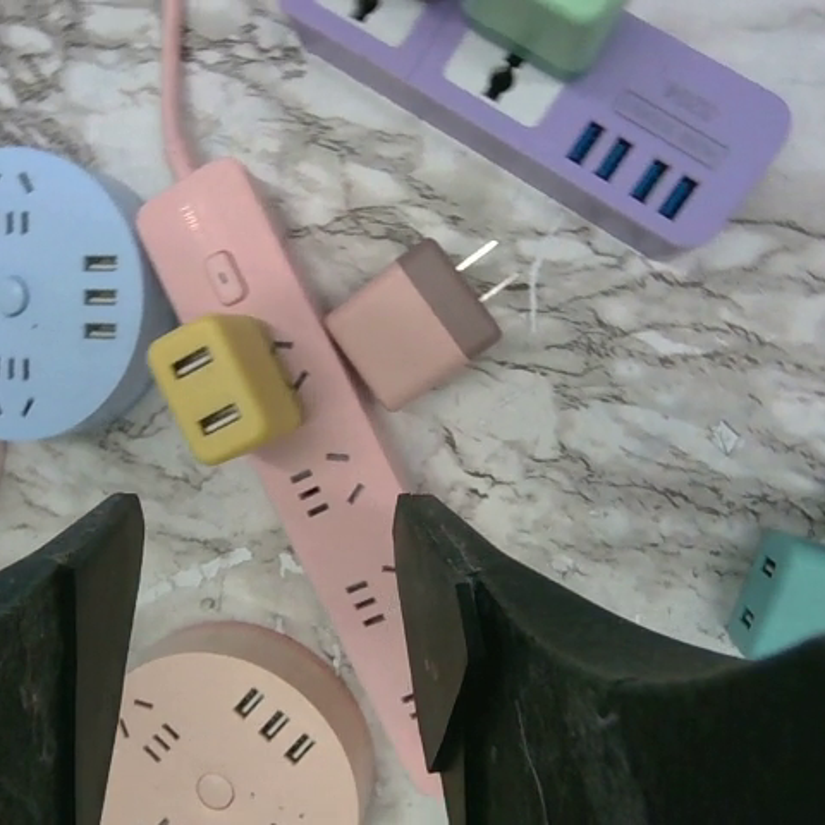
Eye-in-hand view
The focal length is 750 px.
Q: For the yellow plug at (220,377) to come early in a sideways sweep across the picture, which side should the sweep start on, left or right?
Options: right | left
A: left
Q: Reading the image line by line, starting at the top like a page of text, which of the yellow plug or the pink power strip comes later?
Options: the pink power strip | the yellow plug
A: the yellow plug
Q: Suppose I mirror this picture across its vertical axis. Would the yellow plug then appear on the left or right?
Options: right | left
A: right
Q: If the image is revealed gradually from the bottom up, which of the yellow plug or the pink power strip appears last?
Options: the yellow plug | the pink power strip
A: the pink power strip
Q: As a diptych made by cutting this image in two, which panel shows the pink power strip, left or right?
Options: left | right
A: left
